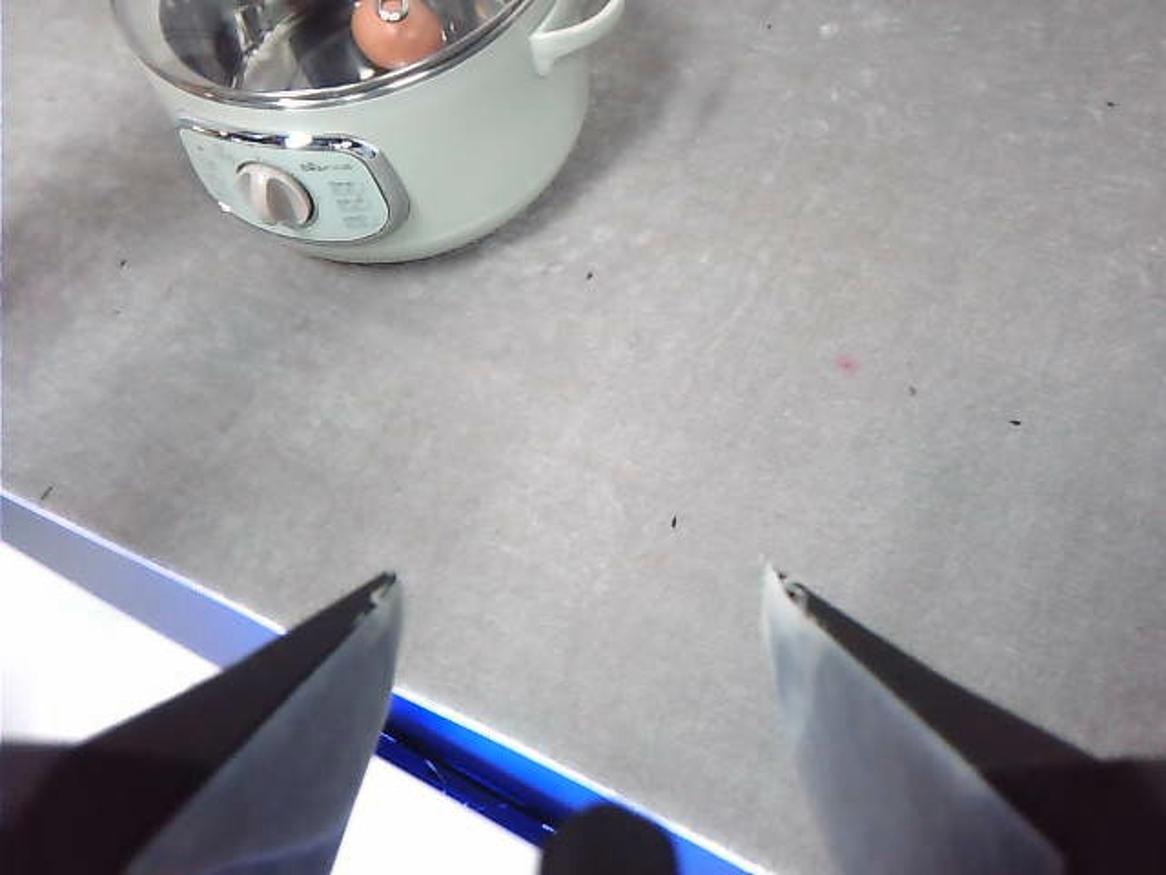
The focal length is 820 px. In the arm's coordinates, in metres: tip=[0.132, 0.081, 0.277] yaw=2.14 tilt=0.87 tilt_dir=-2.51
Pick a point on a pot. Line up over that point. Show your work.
Pot: at (392, 154)
Going straight down, the gripper lands at: (630, 776)
Gap right in the picture ≈ -0.111 m
Gap up in the picture ≈ 0.273 m
Picture right, in the arm's axes = (cos(yaw), sin(yaw)) = (cos(2.14), sin(2.14)) = (-0.539, 0.842)
Picture up, in the arm's axes = (-sin(yaw), cos(yaw)) = (-0.842, -0.539)
Move = gap right × picture right + gap up × picture up = -0.111 × (-0.539, 0.842) + 0.273 × (-0.842, -0.539) = (-0.170, -0.241) m
New position = tip + move = (0.132, 0.081) + (-0.170, -0.241) = (-0.038, -0.160) m
Length of the move = √((-0.170)² + (-0.241)²) = 0.295 m
Lined up already (within 0.02 m)? 0.295 ≥ 0.02, so no
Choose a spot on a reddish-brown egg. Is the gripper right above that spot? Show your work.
Reddish-brown egg: at (398, 30)
Going straight down, the gripper lands at: (630, 776)
Gap right in the picture ≈ -0.127 m
Gap up in the picture ≈ 0.391 m
Picture right, in the arm's axes = (cos(yaw), sin(yaw)) = (cos(2.14), sin(2.14)) = (-0.539, 0.842)
Picture up, in the arm's axes = (-sin(yaw), cos(yaw)) = (-0.842, -0.539)
Move = gap right × picture right + gap up × picture up = -0.127 × (-0.539, 0.842) + 0.391 × (-0.842, -0.539) = (-0.261, -0.318) m
New position = tip + move = (0.132, 0.081) + (-0.261, -0.318) = (-0.129, -0.237) m
Length of the move = √((-0.261)² + (-0.318)²) = 0.411 m
Lined up (within 0.02 m)? 0.411 ≥ 0.02, so no
